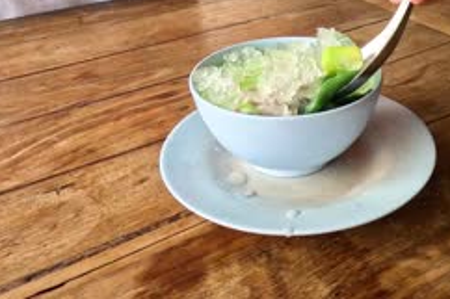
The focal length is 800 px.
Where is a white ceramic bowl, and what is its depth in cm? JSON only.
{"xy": [287, 130], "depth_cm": 45.8}
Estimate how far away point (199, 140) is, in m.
0.530
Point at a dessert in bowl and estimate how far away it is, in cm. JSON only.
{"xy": [283, 101], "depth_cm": 47.7}
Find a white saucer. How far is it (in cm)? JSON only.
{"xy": [309, 195], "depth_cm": 48.0}
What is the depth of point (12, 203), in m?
0.493
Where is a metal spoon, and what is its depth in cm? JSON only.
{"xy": [387, 32], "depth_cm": 51.7}
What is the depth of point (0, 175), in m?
0.521
